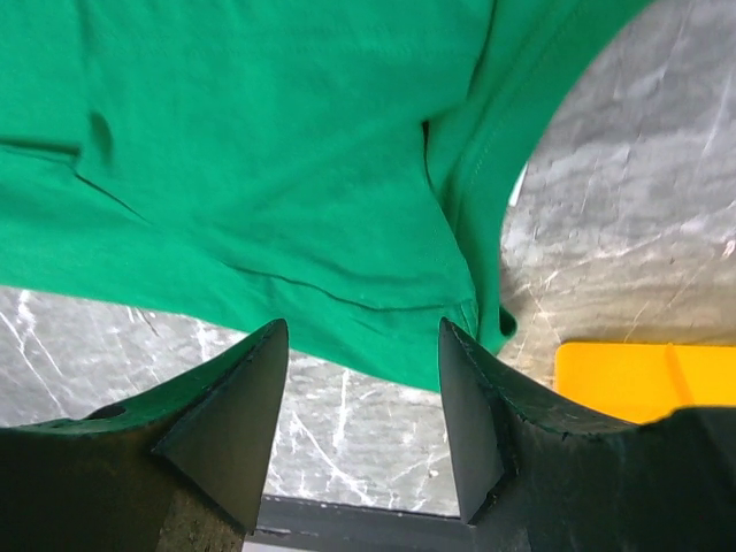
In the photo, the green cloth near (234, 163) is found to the left of the gripper.
